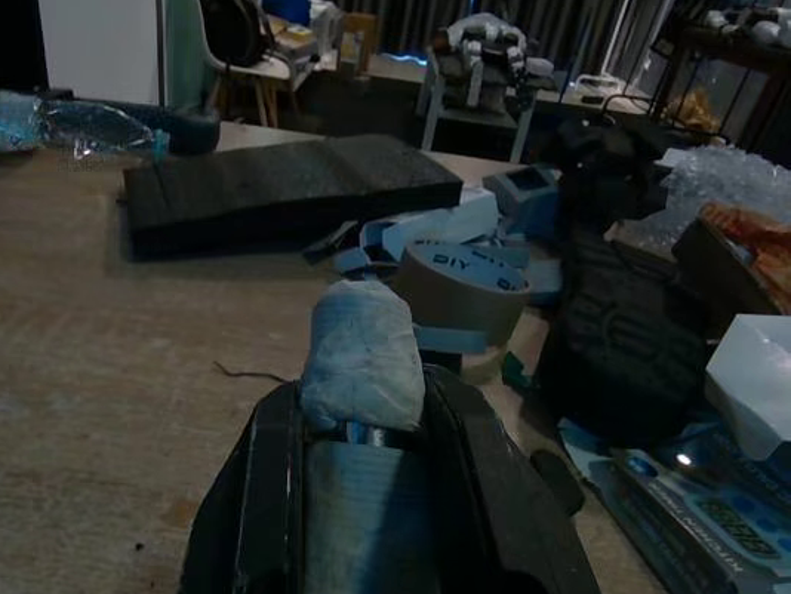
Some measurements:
- As the camera sees it, how much left or right, up or down, and forward or back does the tape roll @ (458, 292) need to travel to get to the crumpled white wad @ (360, 353)?
(A) left by 6.4 centimeters, down by 1.5 centimeters and back by 20.7 centimeters (B) right by 6.4 centimeters, down by 1.5 centimeters and back by 20.7 centimeters
- (A) left by 6.4 centimeters, down by 1.5 centimeters and back by 20.7 centimeters
- Would the gripper, opening to 3.4 centimeters, be too small for the crumpled white wad @ (360, 353)?
(A) No (B) Yes
- (A) No
